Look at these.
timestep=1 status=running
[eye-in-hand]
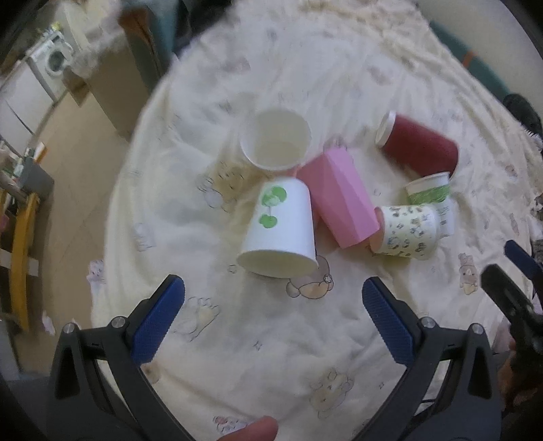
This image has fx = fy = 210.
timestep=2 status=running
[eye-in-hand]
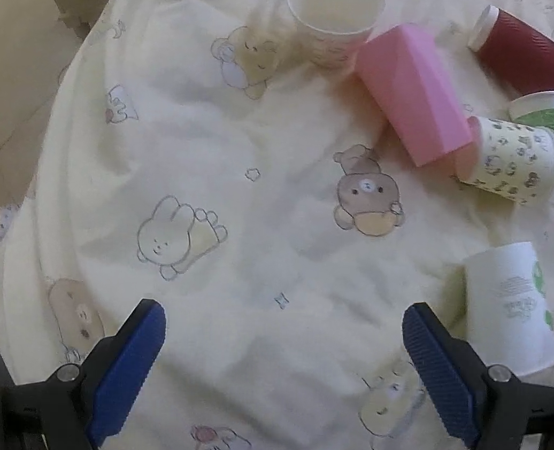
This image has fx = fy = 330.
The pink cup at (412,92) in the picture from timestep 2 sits 7.7 inches from the camera.
